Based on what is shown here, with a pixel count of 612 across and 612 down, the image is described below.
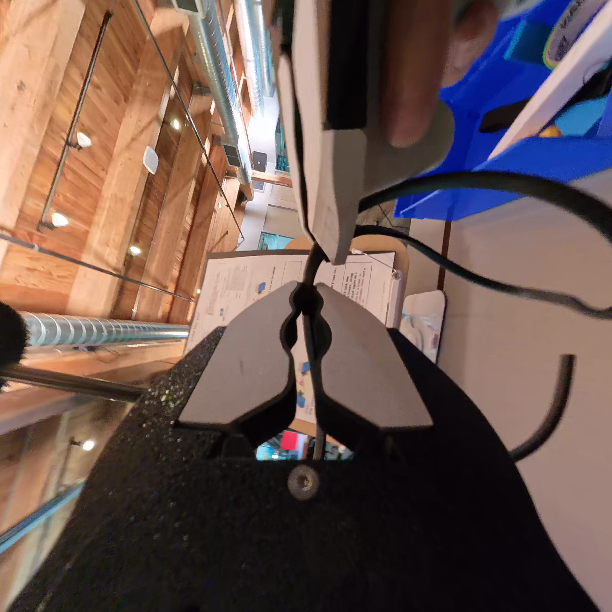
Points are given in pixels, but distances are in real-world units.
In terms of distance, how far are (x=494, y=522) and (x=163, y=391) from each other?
7.8cm

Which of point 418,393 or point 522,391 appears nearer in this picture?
point 418,393

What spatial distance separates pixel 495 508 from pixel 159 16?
537.2 centimetres

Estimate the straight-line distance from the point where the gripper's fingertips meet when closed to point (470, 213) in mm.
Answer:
375

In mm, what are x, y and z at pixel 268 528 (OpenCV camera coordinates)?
(-6, 37, 43)

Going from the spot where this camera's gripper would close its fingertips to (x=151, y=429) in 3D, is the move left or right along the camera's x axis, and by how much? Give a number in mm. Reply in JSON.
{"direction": "left", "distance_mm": 37}

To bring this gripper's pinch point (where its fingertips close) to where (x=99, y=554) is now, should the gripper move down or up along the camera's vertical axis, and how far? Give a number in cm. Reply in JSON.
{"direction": "down", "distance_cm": 5.0}

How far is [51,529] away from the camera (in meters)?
3.281

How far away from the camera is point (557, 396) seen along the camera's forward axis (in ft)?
0.752

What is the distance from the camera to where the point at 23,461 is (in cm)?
268.2

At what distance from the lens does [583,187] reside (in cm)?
24.2

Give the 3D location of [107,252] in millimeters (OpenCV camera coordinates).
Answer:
(-2327, -625, 3006)

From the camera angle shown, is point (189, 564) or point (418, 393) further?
point (418, 393)

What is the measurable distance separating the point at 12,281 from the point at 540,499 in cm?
351.8

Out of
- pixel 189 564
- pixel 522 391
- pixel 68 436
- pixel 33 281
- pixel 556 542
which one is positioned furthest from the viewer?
pixel 68 436

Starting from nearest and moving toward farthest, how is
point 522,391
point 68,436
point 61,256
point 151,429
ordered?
point 151,429 < point 522,391 < point 61,256 < point 68,436

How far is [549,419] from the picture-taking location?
9.17 inches

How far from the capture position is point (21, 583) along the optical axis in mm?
2908

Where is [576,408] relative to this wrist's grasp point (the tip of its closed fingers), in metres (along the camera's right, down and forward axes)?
(0.226, 0.096, 0.071)

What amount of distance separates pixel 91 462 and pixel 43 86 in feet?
14.991

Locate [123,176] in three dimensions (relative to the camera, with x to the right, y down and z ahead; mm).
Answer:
(-2203, -1563, 3105)

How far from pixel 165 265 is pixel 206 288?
431.2 centimetres

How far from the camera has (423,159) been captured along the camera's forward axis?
102 mm

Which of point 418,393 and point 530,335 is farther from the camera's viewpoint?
point 530,335

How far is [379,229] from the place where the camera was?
15.4cm

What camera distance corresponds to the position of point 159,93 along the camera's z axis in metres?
3.249
